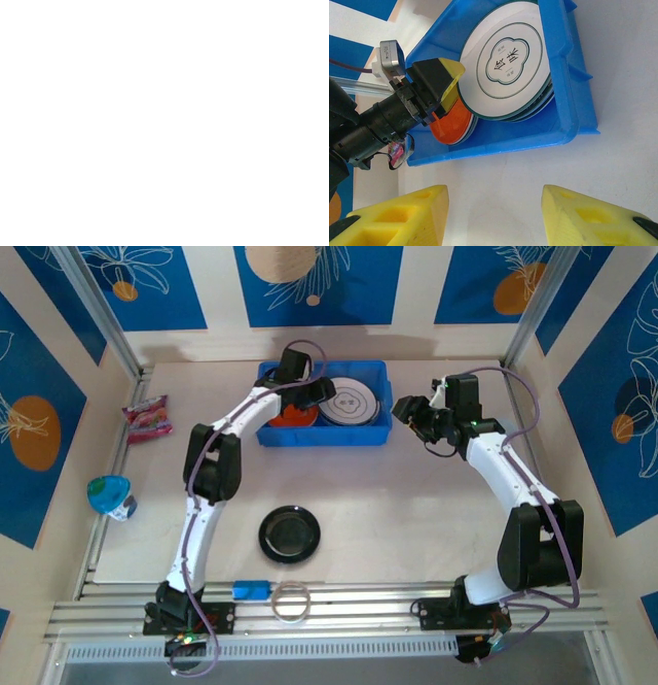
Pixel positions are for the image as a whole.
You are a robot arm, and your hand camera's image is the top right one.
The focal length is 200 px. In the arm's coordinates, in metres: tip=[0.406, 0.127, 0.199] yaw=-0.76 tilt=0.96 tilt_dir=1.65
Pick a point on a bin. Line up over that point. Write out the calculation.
Bin: pixel (534, 139)
Going straight down, the gripper lands at: (618, 167)
Gap right in the picture ≈ -0.038 m
Gap up in the picture ≈ 0.029 m
Picture right, in the arm's axes = (cos(yaw), sin(yaw)) = (cos(-0.76), sin(-0.76)) = (0.725, -0.689)
Picture up, in the arm's axes = (-sin(yaw), cos(yaw)) = (0.689, 0.725)
Move = gap right × picture right + gap up × picture up = -0.038 × (0.725, -0.689) + 0.029 × (0.689, 0.725) = (-0.008, 0.047) m
New position = tip + move = (0.406, 0.127) + (-0.008, 0.047) = (0.398, 0.174) m
Distance to move = √((-0.008)² + 0.047²) = 0.048 m
Already lined up (within 0.02 m)? 0.048 ≥ 0.02, so no
